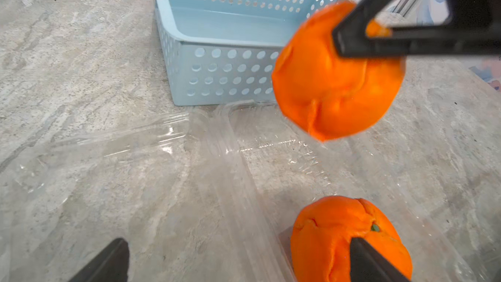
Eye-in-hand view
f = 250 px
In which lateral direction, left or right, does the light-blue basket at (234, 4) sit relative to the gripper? That's left.
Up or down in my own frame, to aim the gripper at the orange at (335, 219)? To aim directly at the orange at (335, 219), the end effector must shift, in its own frame, down.
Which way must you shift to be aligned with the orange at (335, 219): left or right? From what I can see, right.
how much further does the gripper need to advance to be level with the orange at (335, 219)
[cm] The orange at (335, 219) is 4.3 centimeters ahead.
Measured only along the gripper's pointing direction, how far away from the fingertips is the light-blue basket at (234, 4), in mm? Still 376 millimeters.
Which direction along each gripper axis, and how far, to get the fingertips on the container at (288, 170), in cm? Move the gripper 4.7 centimeters right, 7.9 centimeters down and 13.2 centimeters forward.
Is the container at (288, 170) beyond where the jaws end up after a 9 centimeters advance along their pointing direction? yes
